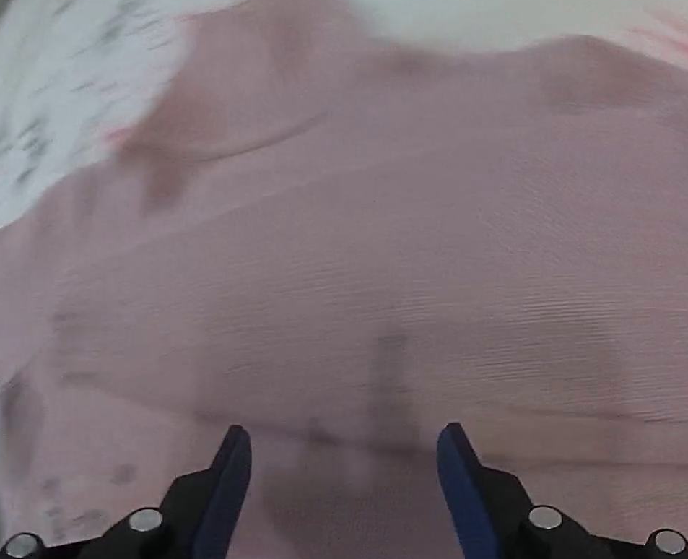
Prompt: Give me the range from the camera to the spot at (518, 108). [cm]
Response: 17.5 cm.

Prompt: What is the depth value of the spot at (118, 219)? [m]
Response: 0.272 m.

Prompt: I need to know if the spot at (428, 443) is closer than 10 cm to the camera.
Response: No.

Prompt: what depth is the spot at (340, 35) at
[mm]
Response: 234 mm.

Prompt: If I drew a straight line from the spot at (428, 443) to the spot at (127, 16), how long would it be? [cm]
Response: 49.0 cm.

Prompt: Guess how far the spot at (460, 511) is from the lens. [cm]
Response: 9.0 cm.

